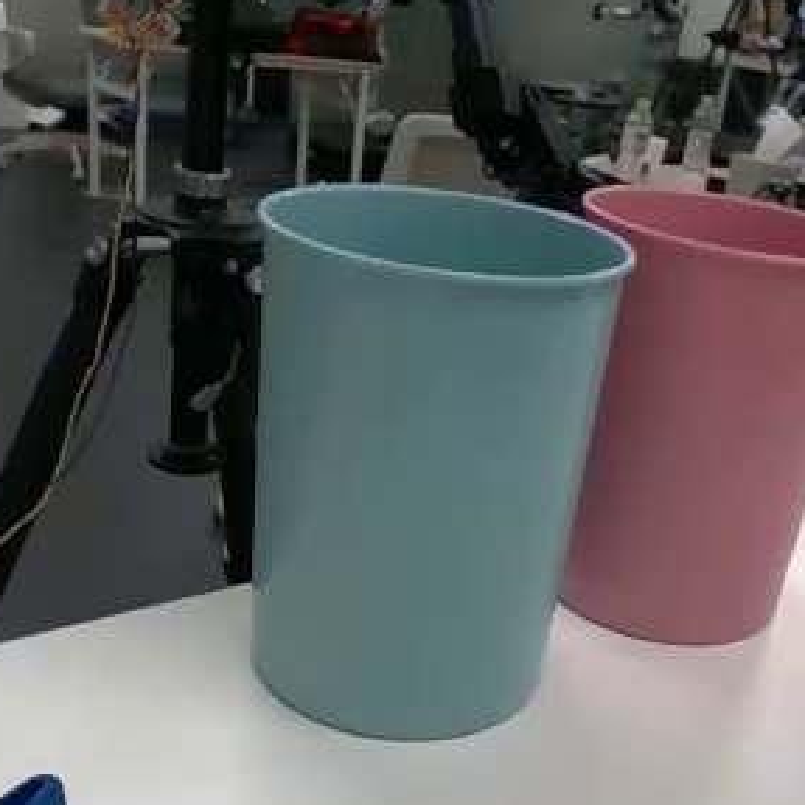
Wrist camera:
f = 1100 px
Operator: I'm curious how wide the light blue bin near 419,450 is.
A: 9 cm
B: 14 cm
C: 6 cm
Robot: B: 14 cm
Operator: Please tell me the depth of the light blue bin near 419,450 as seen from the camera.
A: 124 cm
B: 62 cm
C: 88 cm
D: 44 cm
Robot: D: 44 cm
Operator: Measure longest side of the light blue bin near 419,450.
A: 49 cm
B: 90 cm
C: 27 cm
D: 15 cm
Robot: C: 27 cm
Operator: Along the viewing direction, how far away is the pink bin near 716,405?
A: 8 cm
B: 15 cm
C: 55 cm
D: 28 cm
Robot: C: 55 cm
